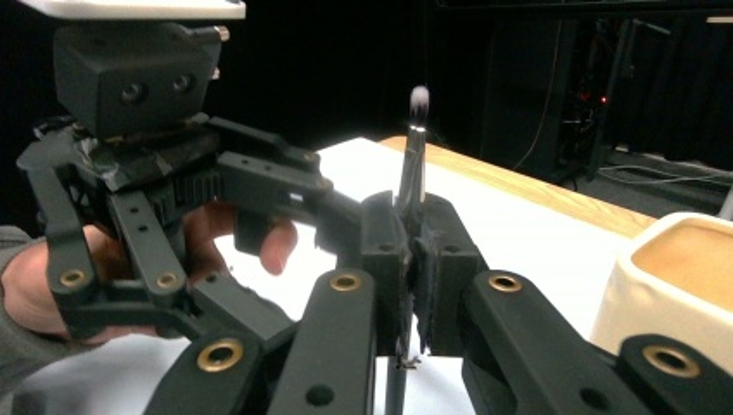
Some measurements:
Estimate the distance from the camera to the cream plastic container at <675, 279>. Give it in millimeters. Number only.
227
